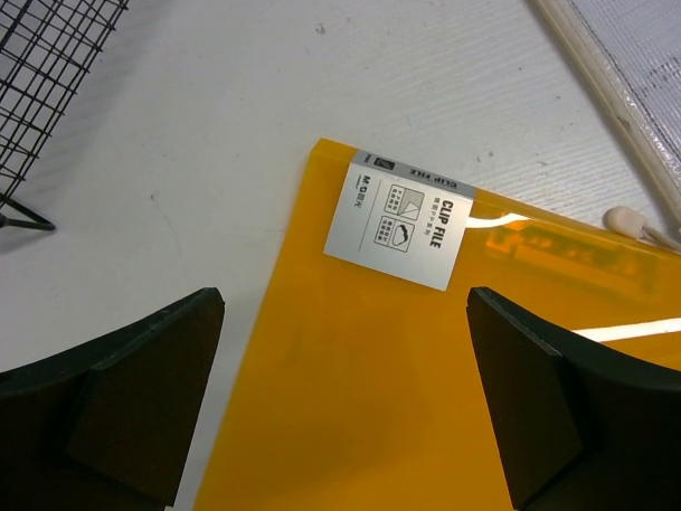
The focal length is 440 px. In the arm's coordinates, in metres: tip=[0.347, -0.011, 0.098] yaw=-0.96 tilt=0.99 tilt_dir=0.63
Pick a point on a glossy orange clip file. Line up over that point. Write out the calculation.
Glossy orange clip file: pixel (358, 410)
Where the gripper would land: (357, 296)
Offset right in the image ≈ 0.000 m
Offset up in the image ≈ -0.064 m
Image right, in the arm's axes = (cos(yaw), sin(yaw)) = (cos(-0.96), sin(-0.96)) = (0.574, -0.819)
Image up, in the arm's axes = (-sin(yaw), cos(yaw)) = (0.819, 0.574)
Move = offset right × image right + offset up × image up = 0.000 × (0.574, -0.819) + (-0.064) × (0.819, 0.574) = (-0.052, -0.037) m
New position = tip + move = (0.347, -0.011) + (-0.052, -0.037) = (0.295, -0.048) m
Length of the move = √((-0.052)² + (-0.037)²) = 0.064 m
Lined up before moving (within 0.02 m)? 0.064 ≥ 0.02, so no
